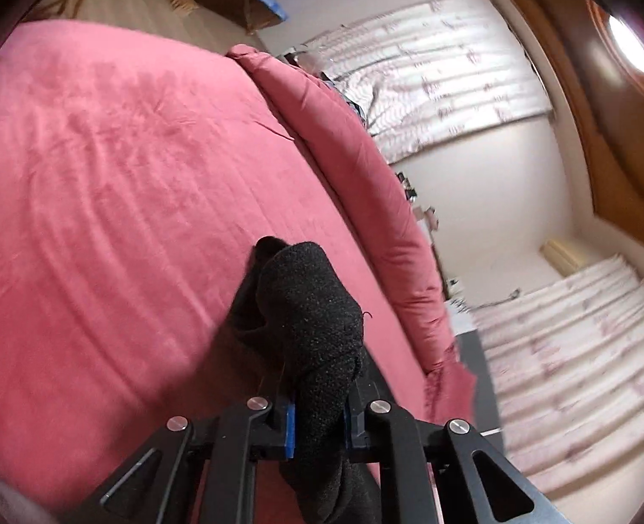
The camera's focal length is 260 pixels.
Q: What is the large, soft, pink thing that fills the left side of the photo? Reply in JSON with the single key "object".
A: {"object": "bed"}
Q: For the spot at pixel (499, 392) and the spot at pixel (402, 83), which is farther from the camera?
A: spot at pixel (402, 83)
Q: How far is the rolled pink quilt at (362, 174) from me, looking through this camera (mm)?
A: 715
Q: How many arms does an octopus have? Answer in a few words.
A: Eight arms
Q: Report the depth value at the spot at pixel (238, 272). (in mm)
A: 307
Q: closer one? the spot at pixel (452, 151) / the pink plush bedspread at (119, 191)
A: pink plush bedspread at (119, 191)
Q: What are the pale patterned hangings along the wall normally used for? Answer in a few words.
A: Covering windows
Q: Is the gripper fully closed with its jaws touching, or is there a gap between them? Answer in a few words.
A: Partly open, gripping dark fabric
